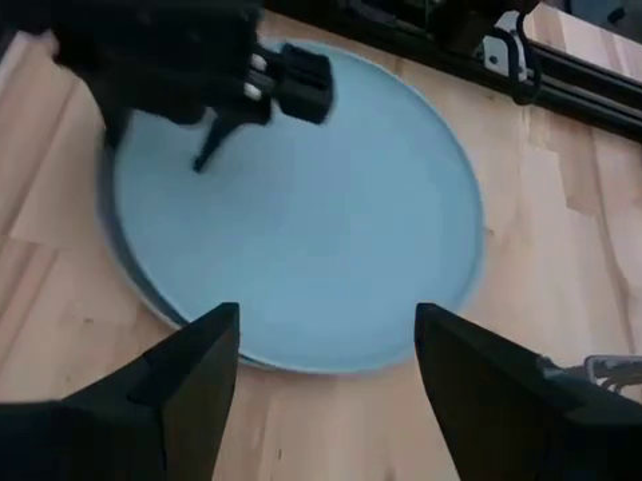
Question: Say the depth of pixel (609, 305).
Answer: 39.7cm

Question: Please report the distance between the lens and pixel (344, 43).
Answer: 41.5cm

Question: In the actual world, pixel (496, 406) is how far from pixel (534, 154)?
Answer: 42.8cm

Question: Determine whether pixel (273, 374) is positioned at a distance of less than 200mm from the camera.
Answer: nope

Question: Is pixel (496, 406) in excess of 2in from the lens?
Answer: yep

